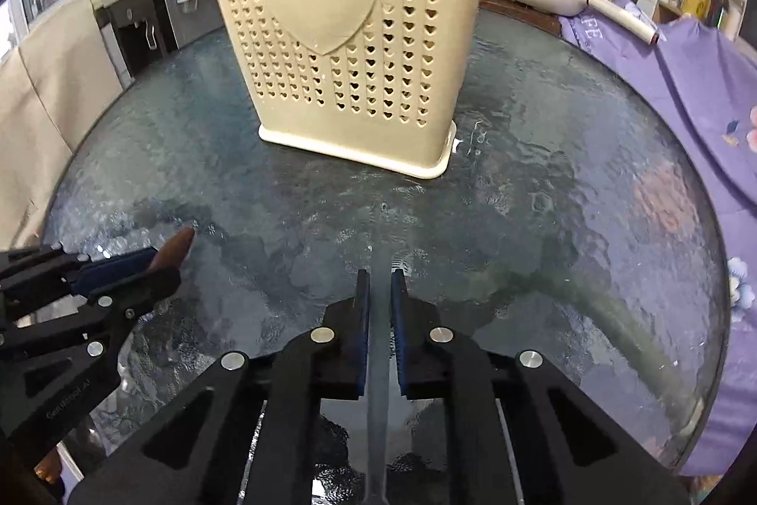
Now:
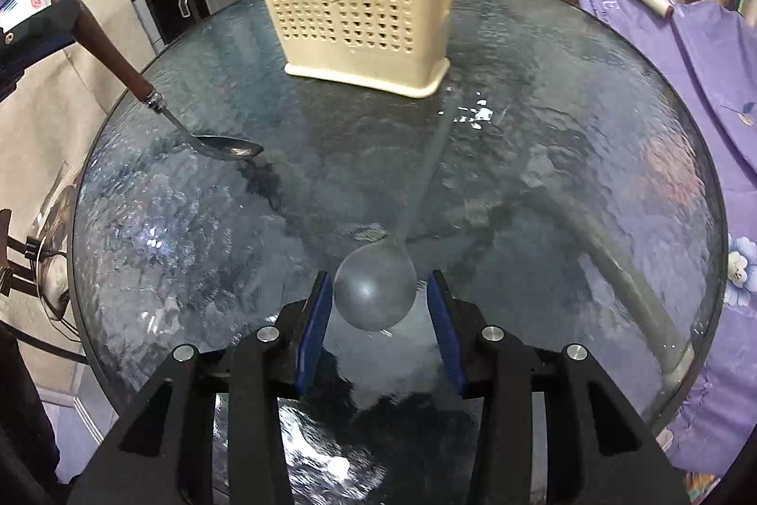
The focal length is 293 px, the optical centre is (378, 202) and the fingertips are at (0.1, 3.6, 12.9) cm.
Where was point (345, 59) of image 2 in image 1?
[336, 128]
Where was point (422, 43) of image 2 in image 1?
[439, 114]
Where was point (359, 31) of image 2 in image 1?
[356, 95]
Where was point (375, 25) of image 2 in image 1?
[379, 89]
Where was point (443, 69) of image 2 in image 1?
[452, 137]
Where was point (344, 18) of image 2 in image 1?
[337, 77]
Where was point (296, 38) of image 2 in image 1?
[272, 97]
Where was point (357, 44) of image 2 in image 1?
[353, 111]
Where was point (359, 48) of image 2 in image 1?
[356, 116]
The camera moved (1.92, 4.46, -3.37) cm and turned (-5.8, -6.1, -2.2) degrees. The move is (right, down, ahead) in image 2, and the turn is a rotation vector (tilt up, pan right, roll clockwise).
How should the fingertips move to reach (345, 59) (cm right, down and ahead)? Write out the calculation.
Match in image 1: (336, 128)
Lens distortion: too large to triangulate
Depth: about 19.8 cm
Right of the camera: about -2.4 cm
Down from the camera: about -10.6 cm
Offset = (right, down, depth) - fingertips = (-2.4, -10.6, 19.8) - (0.1, 3.6, 12.9) = (-2.5, -14.2, 6.9) cm
Would the fingertips close on that exact spot? no
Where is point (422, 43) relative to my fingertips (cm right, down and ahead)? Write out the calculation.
Match in image 1: (439, 114)
Lens distortion: large, but it mostly cancels out here
Without the rotation = (439, 114) rotated by (5.8, 6.1, 2.2) degrees = (480, 81)
Disparity in x = 480 - 422 = 58 px
Pixels from centre = 480 - 378 = 102 px
Depth = (focal length * move right - pixels from centre * move ahead) / disparity = (293 * 1.92 - 102 * (-3.37)) / 58 = (562.56 - (-343.74)) / 58 = 906.3 / 58 = 15.6 cm
Right of the camera: about 2.6 cm
Down from the camera: about -9.5 cm
Offset = (right, down, depth) - fingertips = (2.6, -9.5, 15.6) - (0.1, 3.6, 12.9) = (2.5, -13.1, 2.7) cm
Would the fingertips close on that exact spot? no
